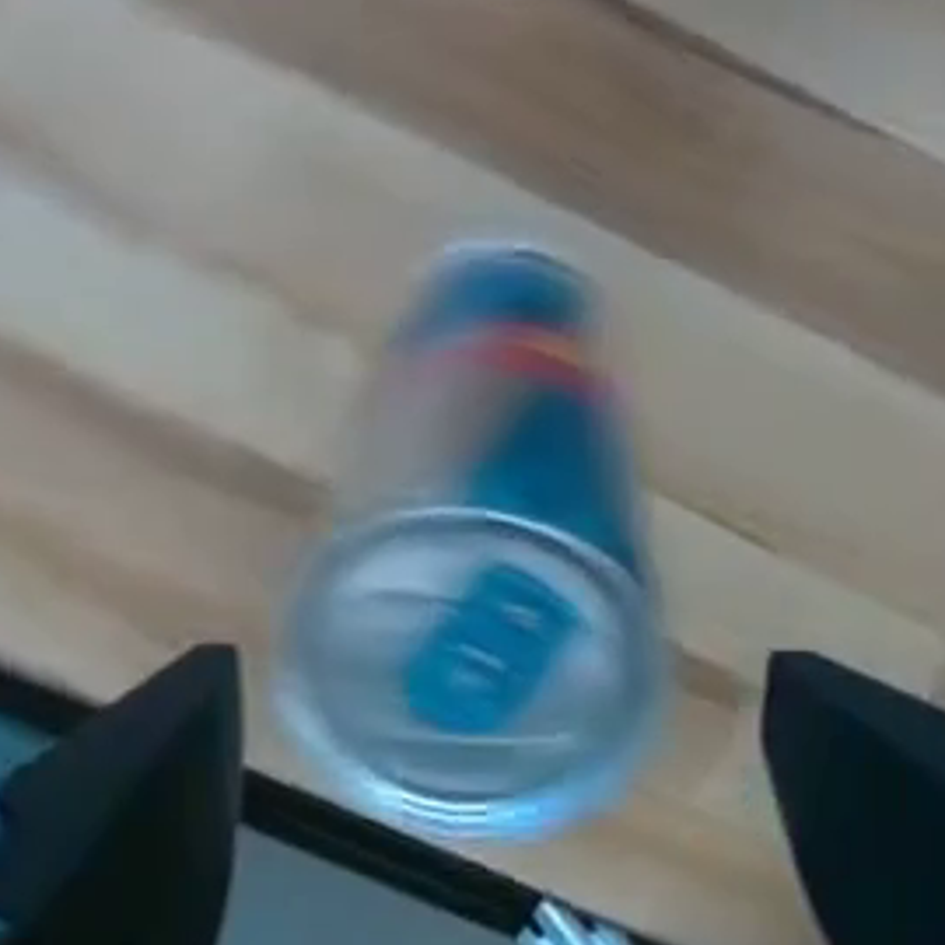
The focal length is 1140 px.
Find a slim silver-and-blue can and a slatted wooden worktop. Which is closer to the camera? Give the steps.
Slim silver-and-blue can: at (474, 551), depth ≈ 14.6 cm
Slatted wooden worktop: at (862, 285), depth ≈ 25.3 cm
Depths: 14.6 < 25.3
Closer: slim silver-and-blue can
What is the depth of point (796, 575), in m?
0.286
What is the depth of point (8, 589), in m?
0.314
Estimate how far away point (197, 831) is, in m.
0.085
